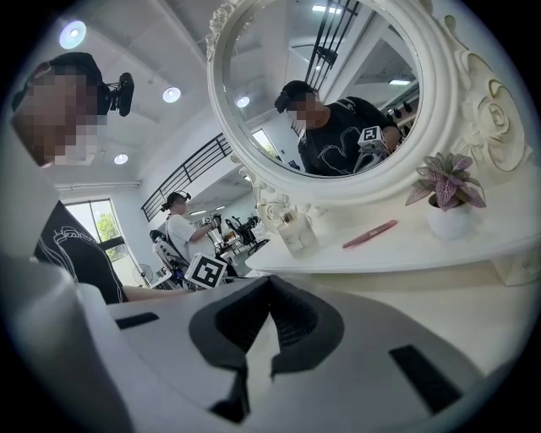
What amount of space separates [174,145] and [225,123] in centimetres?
512.2

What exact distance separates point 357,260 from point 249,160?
334 millimetres

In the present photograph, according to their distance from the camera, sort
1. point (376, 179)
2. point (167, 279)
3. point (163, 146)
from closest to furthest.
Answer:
point (376, 179), point (167, 279), point (163, 146)

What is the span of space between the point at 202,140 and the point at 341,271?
15.828 feet

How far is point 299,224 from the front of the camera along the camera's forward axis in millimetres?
243

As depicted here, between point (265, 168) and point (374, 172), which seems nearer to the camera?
point (374, 172)

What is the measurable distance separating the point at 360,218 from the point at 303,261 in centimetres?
14.1

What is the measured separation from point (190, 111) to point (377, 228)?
5.566m

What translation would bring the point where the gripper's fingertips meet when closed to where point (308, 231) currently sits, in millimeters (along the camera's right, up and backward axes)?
(81, 17, -139)

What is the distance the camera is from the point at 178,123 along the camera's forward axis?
11.149 feet

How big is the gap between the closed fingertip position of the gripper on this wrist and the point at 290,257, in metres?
0.187

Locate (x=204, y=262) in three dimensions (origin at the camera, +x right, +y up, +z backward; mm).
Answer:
(-140, -104, -241)

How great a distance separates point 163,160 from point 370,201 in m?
5.805

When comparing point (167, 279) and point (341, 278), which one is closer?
point (341, 278)

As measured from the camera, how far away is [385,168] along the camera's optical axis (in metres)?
0.155

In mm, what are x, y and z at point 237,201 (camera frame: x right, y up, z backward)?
(-1410, 493, -5405)

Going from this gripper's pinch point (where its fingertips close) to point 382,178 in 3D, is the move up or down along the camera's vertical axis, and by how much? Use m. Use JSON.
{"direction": "up", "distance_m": 0.107}

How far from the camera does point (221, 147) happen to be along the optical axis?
364.6 centimetres

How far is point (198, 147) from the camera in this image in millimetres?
3623

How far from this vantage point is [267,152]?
0.330 metres

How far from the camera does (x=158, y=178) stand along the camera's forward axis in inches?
152.51

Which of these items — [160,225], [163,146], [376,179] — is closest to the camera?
[376,179]

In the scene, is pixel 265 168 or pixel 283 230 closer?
pixel 283 230

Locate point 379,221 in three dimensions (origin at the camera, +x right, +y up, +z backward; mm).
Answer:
(199, -16, -193)

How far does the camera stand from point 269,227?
0.427m

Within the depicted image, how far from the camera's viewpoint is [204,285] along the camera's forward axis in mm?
225

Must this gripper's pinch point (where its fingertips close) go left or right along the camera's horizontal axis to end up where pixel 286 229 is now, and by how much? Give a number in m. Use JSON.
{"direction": "right", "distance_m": 0.039}
